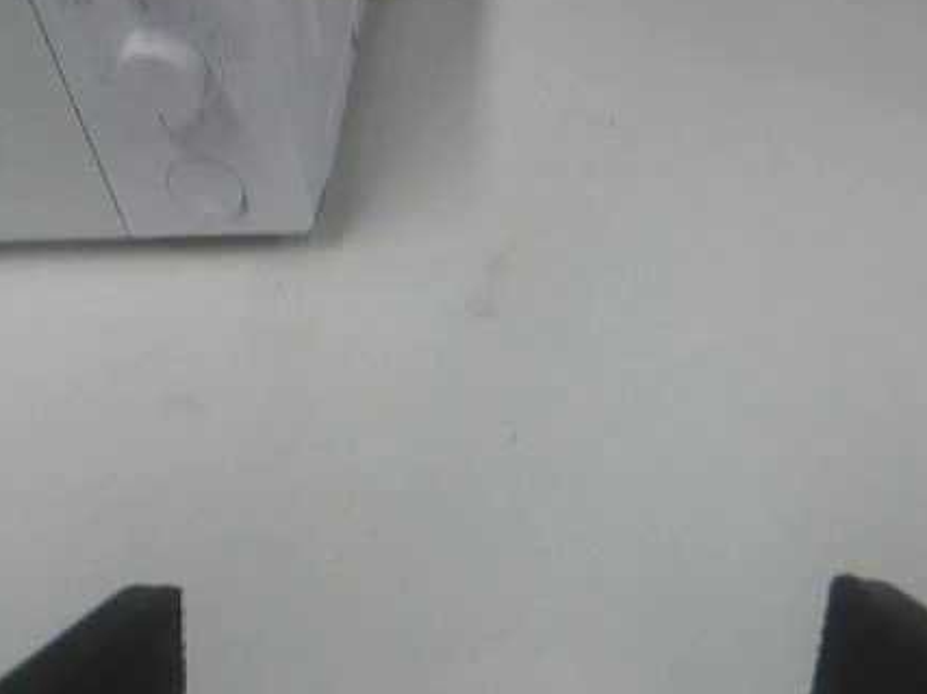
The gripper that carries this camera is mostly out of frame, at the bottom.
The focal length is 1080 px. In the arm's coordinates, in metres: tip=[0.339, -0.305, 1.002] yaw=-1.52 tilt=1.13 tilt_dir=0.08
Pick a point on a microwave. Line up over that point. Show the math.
Microwave: at (196, 98)
Spot straight below the gripper: below the image
Gap right in the image ≈ -0.128 m
Gap up in the image ≈ 0.340 m
Image right, in the arm's axes = (cos(yaw), sin(yaw)) = (cos(-1.52), sin(-1.52)) = (0.051, -0.999)
Image up, in the arm's axes = (-sin(yaw), cos(yaw)) = (0.999, 0.051)
Move = gap right · image right + gap up · image up = -0.128 · (0.051, -0.999) + 0.340 · (0.999, 0.051) = (0.333, 0.145) m
New position = tip + move = (0.339, -0.305) + (0.333, 0.145) = (0.672, -0.160) m
Distance to move = √(0.333² + 0.145²) = 0.363 m
Already lined up (within 0.02 m)? 0.363 ≥ 0.02, so no
